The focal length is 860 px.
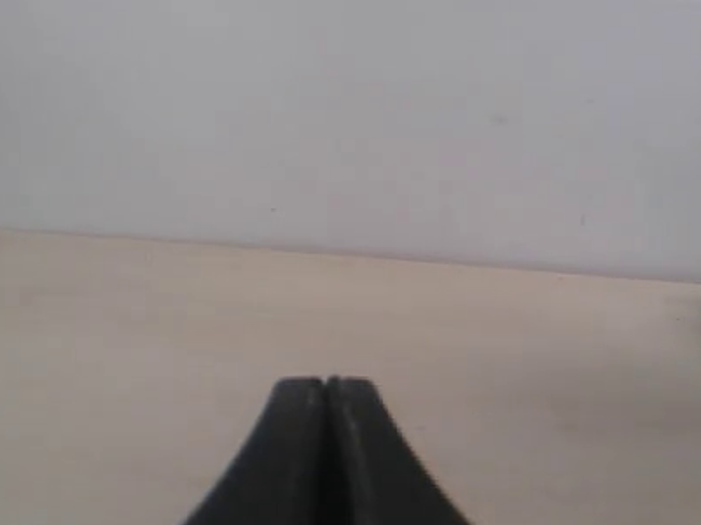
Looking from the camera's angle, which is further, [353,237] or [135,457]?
[353,237]

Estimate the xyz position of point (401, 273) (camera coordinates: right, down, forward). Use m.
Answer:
(0.041, 0.009, 0.703)

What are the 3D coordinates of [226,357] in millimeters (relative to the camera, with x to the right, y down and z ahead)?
(-82, 62, 568)

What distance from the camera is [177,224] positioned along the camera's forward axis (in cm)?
71.5

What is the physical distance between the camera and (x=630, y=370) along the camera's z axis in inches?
23.56

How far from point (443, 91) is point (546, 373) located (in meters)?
0.223

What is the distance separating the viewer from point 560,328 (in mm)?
643

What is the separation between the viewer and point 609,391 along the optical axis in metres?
0.574

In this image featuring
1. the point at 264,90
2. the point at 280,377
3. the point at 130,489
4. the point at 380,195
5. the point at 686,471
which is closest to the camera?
the point at 130,489

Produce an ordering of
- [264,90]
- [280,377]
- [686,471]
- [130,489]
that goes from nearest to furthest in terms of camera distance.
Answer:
[130,489], [686,471], [280,377], [264,90]

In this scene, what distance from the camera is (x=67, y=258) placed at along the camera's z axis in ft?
2.227

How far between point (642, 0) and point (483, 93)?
5.03 inches

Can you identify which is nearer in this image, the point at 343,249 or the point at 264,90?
the point at 264,90

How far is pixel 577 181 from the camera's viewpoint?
27.32 inches

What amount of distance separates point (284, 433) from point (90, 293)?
56.2cm

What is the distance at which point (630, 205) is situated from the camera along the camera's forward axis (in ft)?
2.318

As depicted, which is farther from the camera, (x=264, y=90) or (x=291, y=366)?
(x=264, y=90)

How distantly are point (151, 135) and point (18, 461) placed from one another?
294 millimetres

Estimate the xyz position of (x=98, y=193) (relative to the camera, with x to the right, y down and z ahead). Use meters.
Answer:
(-0.207, -0.057, 0.699)

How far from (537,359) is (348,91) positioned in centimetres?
24.1

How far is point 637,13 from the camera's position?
621 mm

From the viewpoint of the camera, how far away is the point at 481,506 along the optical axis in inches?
18.21

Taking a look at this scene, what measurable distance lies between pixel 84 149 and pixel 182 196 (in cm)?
8.6
